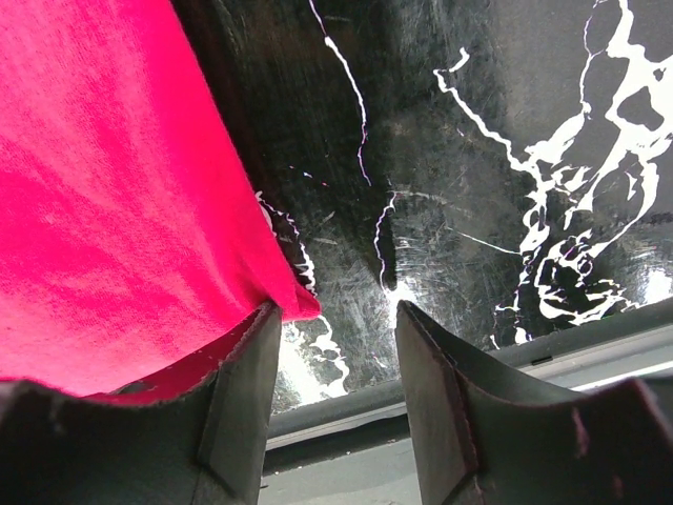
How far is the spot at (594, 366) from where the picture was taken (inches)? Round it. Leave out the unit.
8

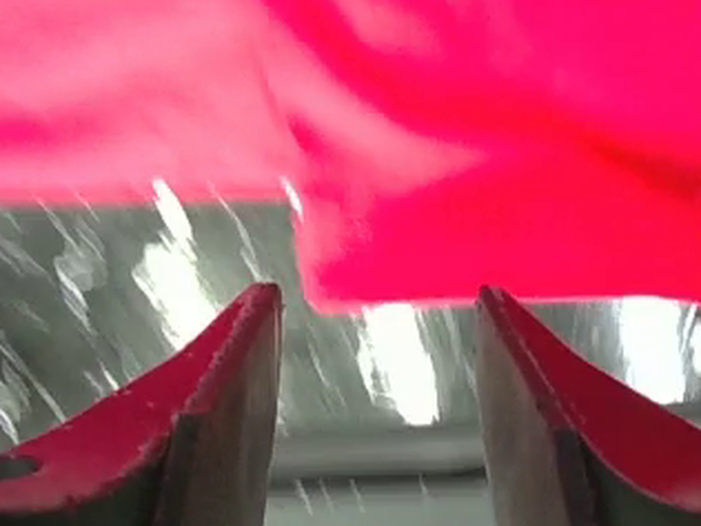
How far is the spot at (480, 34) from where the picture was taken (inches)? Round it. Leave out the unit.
7

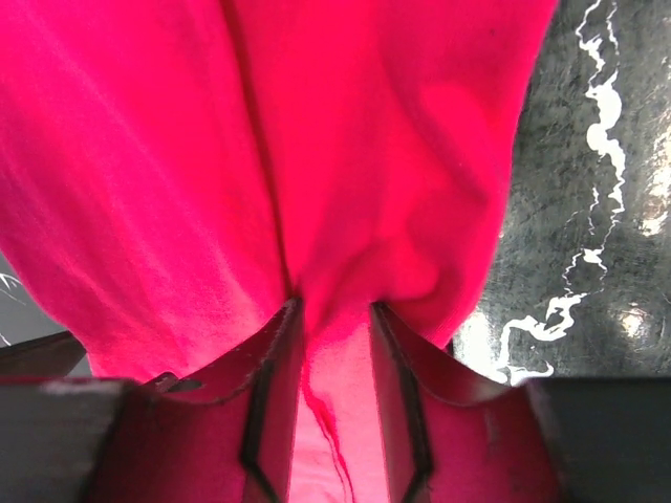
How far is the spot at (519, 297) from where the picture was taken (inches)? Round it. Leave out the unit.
5

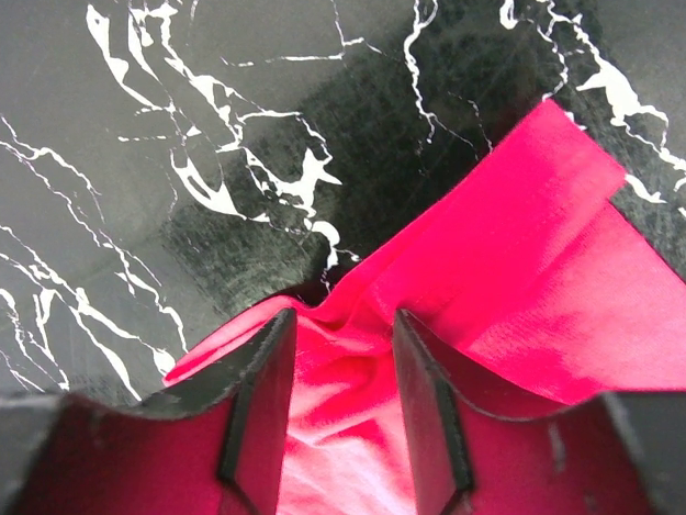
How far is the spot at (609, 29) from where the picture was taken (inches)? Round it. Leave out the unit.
4

